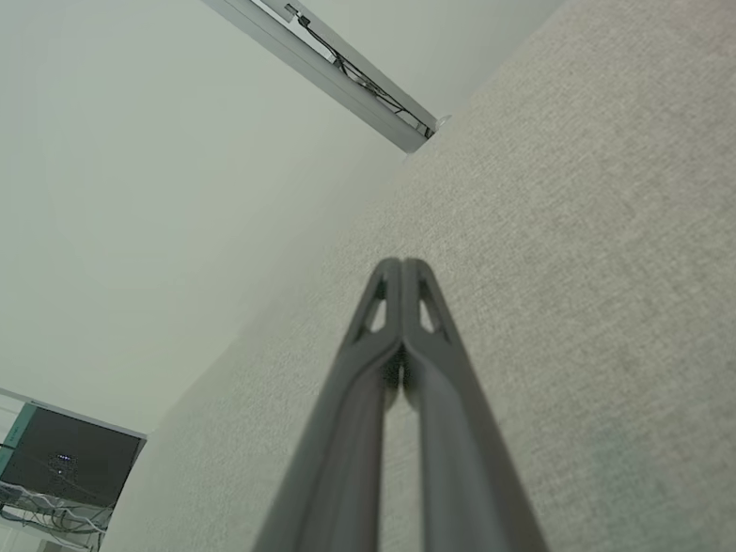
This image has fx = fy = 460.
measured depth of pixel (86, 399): 1054 millimeters
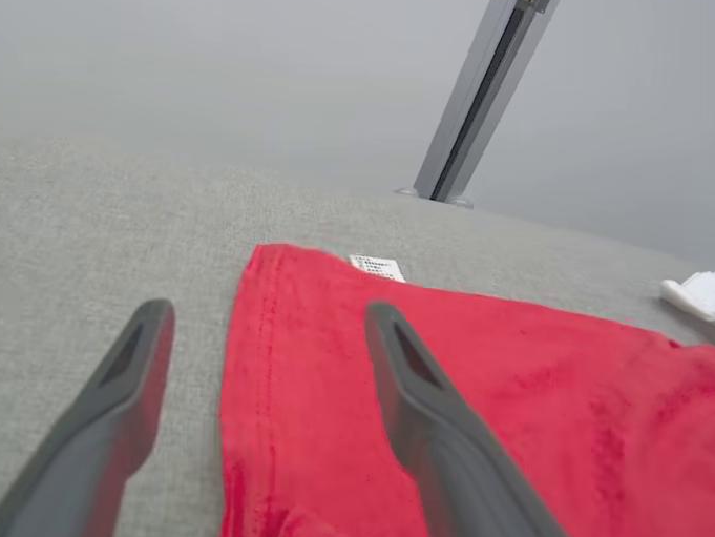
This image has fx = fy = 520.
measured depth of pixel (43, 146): 294 millimeters
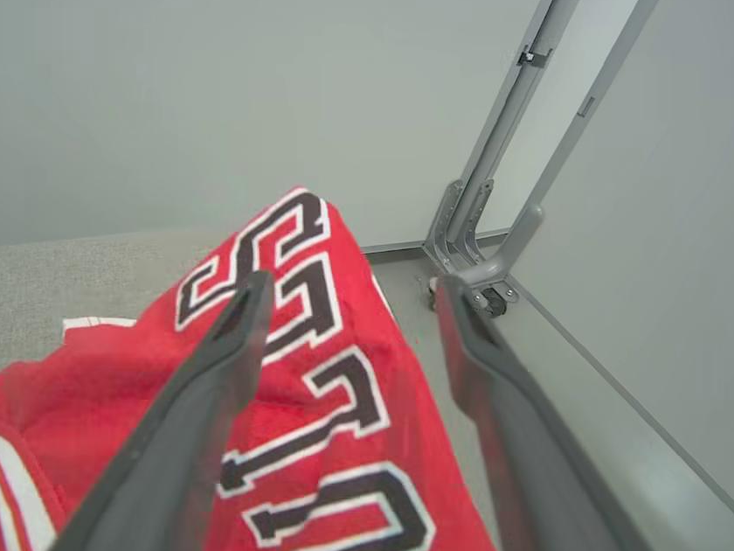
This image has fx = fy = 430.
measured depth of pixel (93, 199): 587 millimeters
